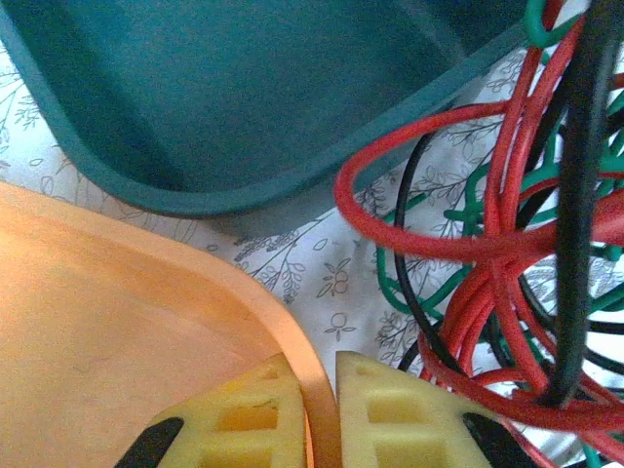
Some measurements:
(1) In the actual world, the surface at x=55, y=113 is how far from the surface at x=422, y=19? Tell me briefly.
Solution: approx 15.7 cm
(2) Camera-to-surface at x=308, y=401 range? Tell me briefly.
Solution: 7.6 cm.
(3) What's the as-the-crow-flies distance from the surface at x=286, y=92 to the surface at x=363, y=272? Tell me briefly.
Solution: Looks like 8.8 cm.
(4) Please report the distance between the lens and the surface at x=55, y=113. Tell me briefly.
Solution: Somewhere near 10.0 cm.
(5) Is the surface at x=286, y=92 located more distant from the camera compared to the surface at x=363, y=272? (Y/N)
Solution: Y
(6) Can you measure the surface at x=308, y=401 to the surface at x=287, y=249? Tell me briefly.
Solution: Best guess: 8.3 cm.
(7) Find the depth of the surface at x=338, y=221. Tell me briefly.
Solution: Its depth is about 15.5 cm.
(8) Work out how far the surface at x=287, y=249 is from the camera's viewpoint. Tell me briefly.
Solution: I'd estimate 15.4 cm.
